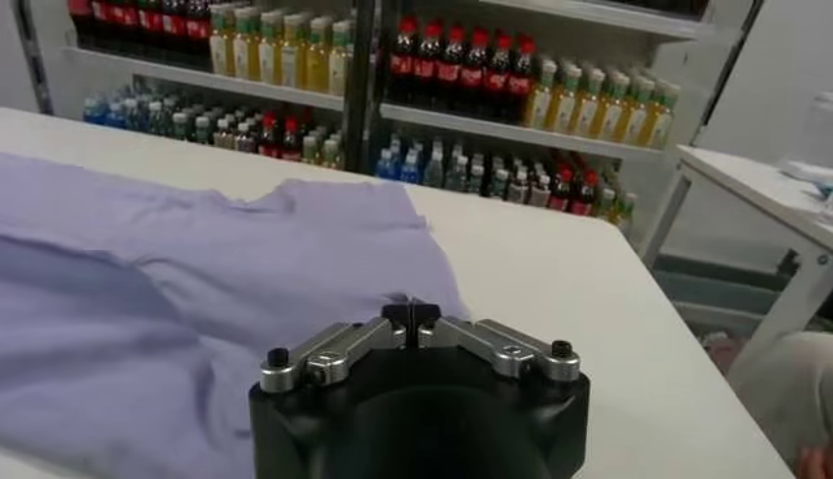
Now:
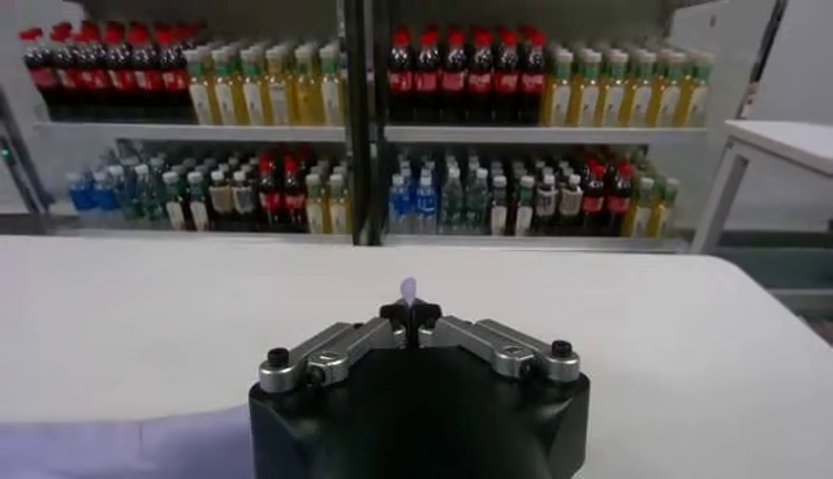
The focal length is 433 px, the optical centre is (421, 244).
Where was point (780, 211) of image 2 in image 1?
[736, 247]
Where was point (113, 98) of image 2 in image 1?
[139, 36]
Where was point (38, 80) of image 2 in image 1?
[73, 7]
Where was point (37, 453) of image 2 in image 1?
[79, 239]
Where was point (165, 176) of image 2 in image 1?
[175, 116]
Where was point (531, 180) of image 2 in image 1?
[506, 174]
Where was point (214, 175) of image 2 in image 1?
[219, 122]
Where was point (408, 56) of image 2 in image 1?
[410, 43]
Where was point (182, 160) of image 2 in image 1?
[192, 105]
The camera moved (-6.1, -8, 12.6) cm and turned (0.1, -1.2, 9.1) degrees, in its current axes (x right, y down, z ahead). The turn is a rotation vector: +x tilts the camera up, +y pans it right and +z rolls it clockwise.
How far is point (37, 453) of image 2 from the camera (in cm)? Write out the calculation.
Match in image 1: (79, 239)
Lens distortion: small
With the camera's turn undone = (79, 239) rotated by (-0.1, 1.2, -9.1) degrees = (97, 292)
Disparity in y = 292 - 453 = -161 px
Pixels from centre = 292 - 244 = 48 px
Depth = (focal length * move down - pixels from centre * move ahead) / disparity = (433 * (-8) - 48 * 12.6) / (-161) = (-3464 - 604.8) / (-161) = -4068.8 / (-161) = 25.3 cm
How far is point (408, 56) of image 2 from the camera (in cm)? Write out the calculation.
Match in image 1: (410, 43)
Lens distortion: small
With the camera's turn undone = (410, 43) rotated by (-0.1, 1.2, -9.1) degrees = (388, 48)
Disparity in x = 388 - 408 = -20 px
Pixels from centre = 388 - 421 = -33 px
Depth = (focal length * move right - pixels from centre * move ahead) / disparity = (433 * (-6.1) - (-33) * 12.6) / (-20) = (-2641.3 - (-415.8)) / (-20) = -2225.5 / (-20) = 111.3 cm
